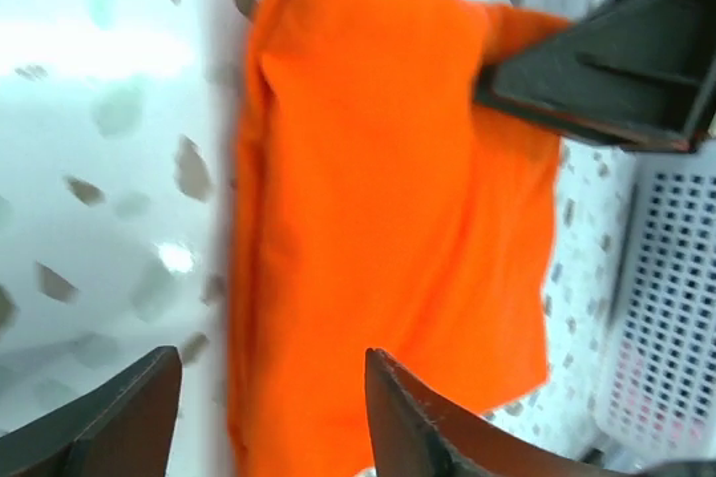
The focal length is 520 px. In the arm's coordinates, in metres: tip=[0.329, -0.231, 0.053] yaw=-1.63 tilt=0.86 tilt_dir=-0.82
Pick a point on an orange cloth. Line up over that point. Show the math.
Orange cloth: pixel (395, 203)
Where the gripper would land: (192, 314)
Gap right in the picture: about 0.077 m
Gap up in the picture: about 0.036 m
Picture right, in the arm's axes = (cos(yaw), sin(yaw)) = (cos(-1.63), sin(-1.63)) = (-0.059, -0.998)
Picture up, in the arm's axes = (-sin(yaw), cos(yaw)) = (0.998, -0.059)
Move = gap right * picture right + gap up * picture up = 0.077 * (-0.059, -0.998) + 0.036 * (0.998, -0.059) = (0.031, -0.079) m
New position = tip + move = (0.329, -0.231) + (0.031, -0.079) = (0.360, -0.310) m
Distance to move = sqrt(0.031^2 + (-0.079)^2) = 0.085 m
Lined up before the move (within 0.02 m)? 0.085 >= 0.02, so no
